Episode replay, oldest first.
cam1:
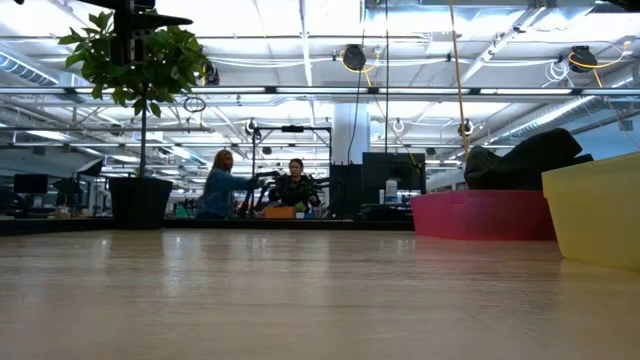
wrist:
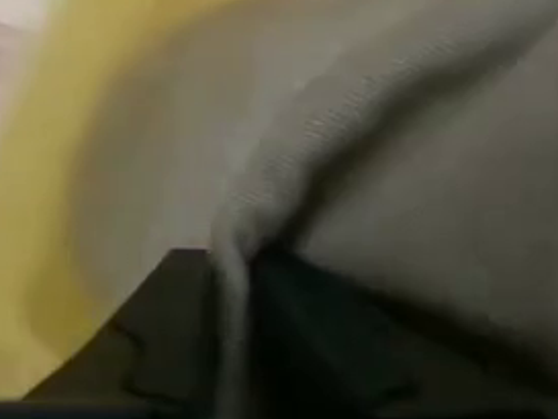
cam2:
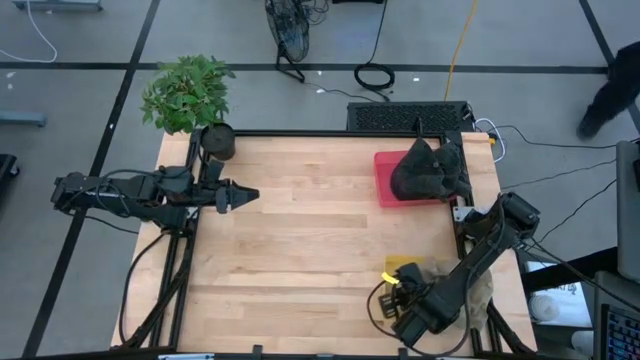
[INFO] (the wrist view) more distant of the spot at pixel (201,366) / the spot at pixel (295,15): the spot at pixel (295,15)
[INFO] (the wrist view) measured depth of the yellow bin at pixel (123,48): 176 mm
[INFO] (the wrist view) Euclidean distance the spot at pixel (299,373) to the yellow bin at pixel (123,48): 125 mm
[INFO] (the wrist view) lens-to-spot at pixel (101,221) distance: 181 mm
